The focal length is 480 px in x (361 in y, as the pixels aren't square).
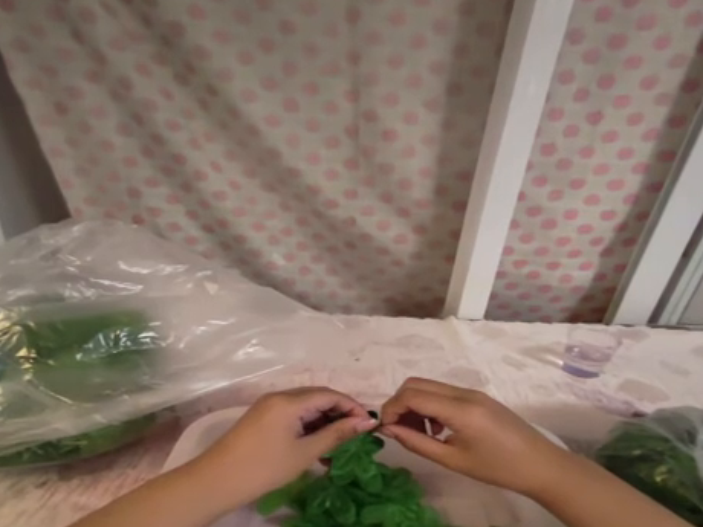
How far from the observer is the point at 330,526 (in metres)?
0.306

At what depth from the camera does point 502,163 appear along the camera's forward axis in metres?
0.690

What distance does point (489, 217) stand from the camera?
0.724 m

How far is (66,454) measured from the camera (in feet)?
1.140

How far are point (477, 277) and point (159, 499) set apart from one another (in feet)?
2.040

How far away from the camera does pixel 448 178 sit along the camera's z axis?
80.2 centimetres

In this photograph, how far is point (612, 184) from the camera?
31.68 inches

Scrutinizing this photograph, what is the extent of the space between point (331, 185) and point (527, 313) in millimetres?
496

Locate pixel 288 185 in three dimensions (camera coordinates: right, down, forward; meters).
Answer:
(-0.104, -0.164, 0.814)

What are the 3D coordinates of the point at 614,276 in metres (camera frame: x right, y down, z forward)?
(0.474, 0.037, 0.879)

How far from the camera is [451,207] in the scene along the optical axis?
82.0 centimetres

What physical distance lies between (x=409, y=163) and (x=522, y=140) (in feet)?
0.553

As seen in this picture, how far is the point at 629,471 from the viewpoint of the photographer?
33.6 centimetres

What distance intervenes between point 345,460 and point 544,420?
0.892 ft

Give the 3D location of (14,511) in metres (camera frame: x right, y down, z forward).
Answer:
(-0.254, 0.248, 0.322)

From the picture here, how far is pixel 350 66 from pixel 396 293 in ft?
1.613

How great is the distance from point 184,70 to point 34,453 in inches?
27.06

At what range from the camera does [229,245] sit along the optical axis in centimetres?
86.0
